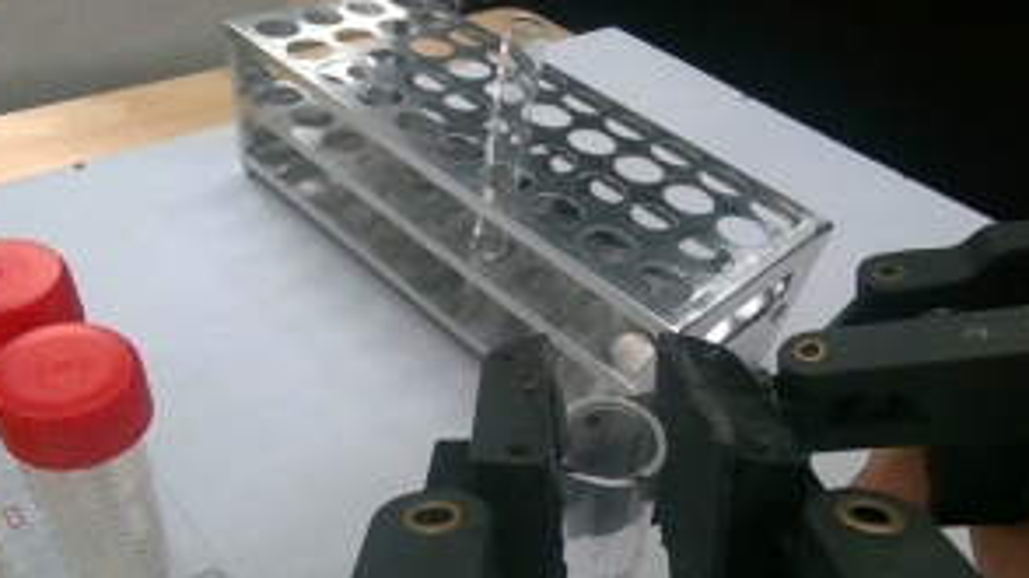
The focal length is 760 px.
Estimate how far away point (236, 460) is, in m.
0.253
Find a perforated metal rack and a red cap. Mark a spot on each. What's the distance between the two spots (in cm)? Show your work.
Perforated metal rack: pixel (652, 243), depth ≈ 24.8 cm
Red cap: pixel (68, 397), depth ≈ 10.5 cm
Difference across the image ≈ 11.6 cm
Depth difference = 24.8 − 10.5 = 14.3 cm
Distance = √(difference across the image² + depth difference²) = √(11.6² + 14.3²) = 18.4 cm
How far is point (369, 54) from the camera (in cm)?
31.5
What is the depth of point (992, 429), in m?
0.115
